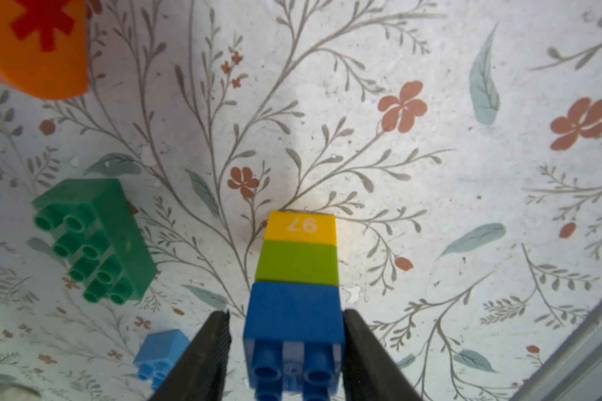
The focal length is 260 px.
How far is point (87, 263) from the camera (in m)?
0.132
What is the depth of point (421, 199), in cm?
11.4
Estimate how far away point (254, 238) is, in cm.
13.6
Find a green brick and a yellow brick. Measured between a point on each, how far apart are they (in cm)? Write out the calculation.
Green brick: at (84, 215), depth ≈ 11.4 cm
Yellow brick: at (289, 227), depth ≈ 11.4 cm
Offset in the image plane ≈ 8.8 cm
Depth offset = 11.4 - 11.4 = 0.0 cm
Distance = √(offset in the image plane² + depth offset²) = √(8.8² + 0.0²) = 8.8 cm
